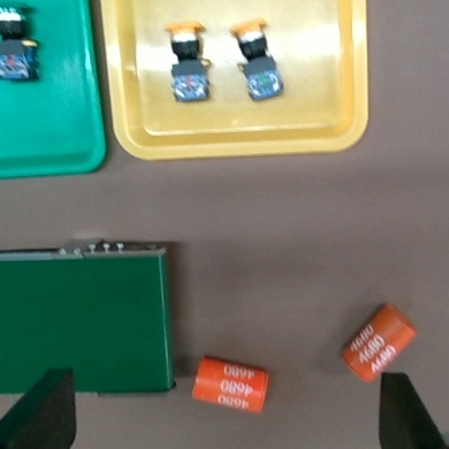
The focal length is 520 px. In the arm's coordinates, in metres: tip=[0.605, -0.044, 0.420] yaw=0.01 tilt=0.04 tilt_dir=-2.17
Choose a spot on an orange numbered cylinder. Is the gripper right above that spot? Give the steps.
Orange numbered cylinder: pixel (387, 334)
Going straight down, the gripper lands at: (262, 193)
Offset right in the picture ≈ 0.136 m
Offset up in the picture ≈ -0.153 m
Picture right, in the arm's axes = (cos(yaw), sin(yaw)) = (cos(0.01), sin(0.01)) = (1.000, 0.010)
Picture up, in the arm's axes = (-sin(yaw), cos(yaw)) = (-0.010, 1.000)
Move = offset right × picture right + offset up × picture up = 0.136 × (1.000, 0.010) + (-0.153) × (-0.010, 1.000) = (0.138, -0.152) m
New position = tip + move = (0.605, -0.044) + (0.138, -0.152) = (0.743, -0.196) m
Distance to move = √(0.138² + (-0.152)²) = 0.205 m
Lined up (within 0.02 m)? 0.205 ≥ 0.02, so no
